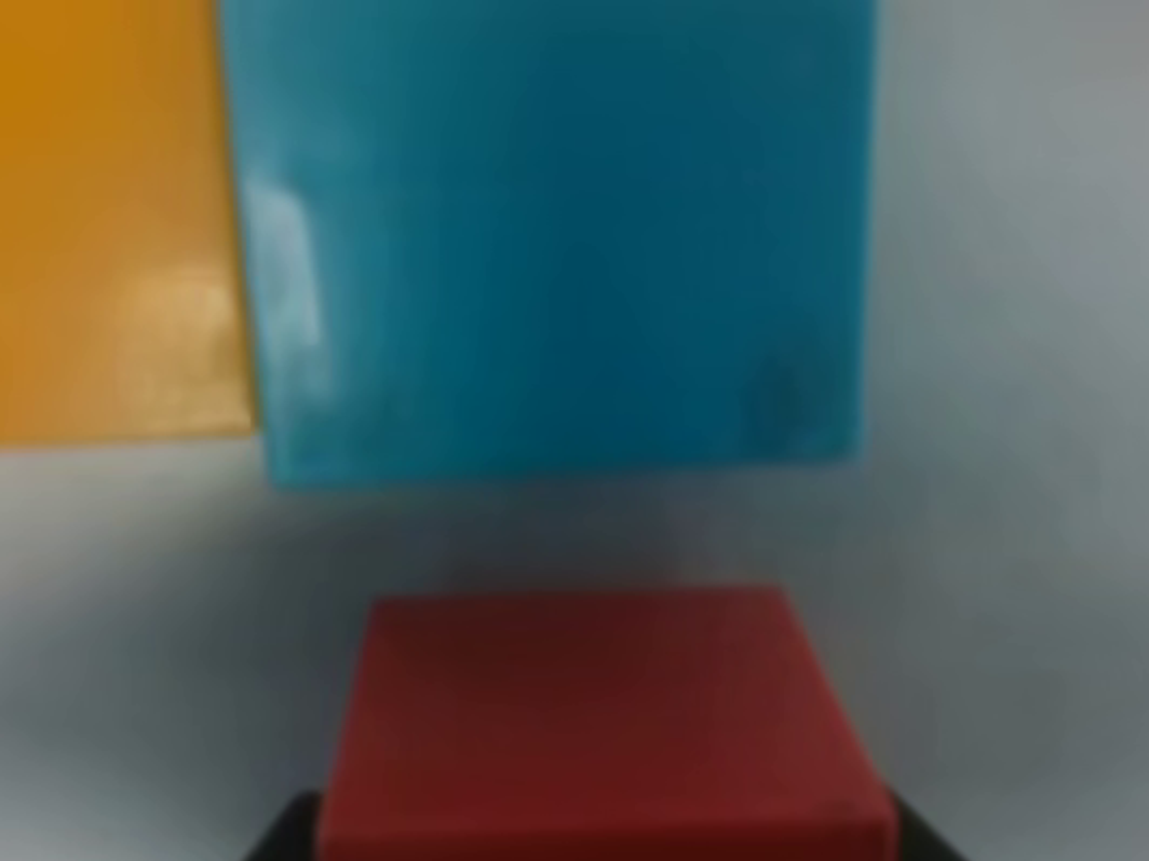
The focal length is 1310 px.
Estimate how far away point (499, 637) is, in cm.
12.3
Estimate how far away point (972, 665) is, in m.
0.13
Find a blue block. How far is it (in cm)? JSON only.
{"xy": [553, 231], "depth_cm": 9.2}
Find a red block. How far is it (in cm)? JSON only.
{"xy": [610, 821], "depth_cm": 10.1}
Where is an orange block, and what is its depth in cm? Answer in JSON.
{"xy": [39, 257], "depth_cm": 10.0}
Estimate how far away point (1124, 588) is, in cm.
13.2
